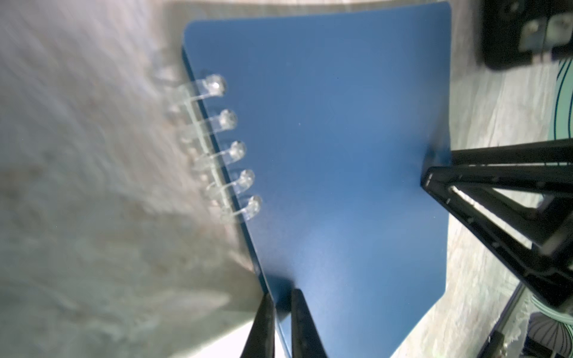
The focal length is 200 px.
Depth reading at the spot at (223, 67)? 67 mm
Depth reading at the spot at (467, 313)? 257 mm
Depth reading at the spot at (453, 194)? 127 mm
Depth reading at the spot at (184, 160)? 71 mm
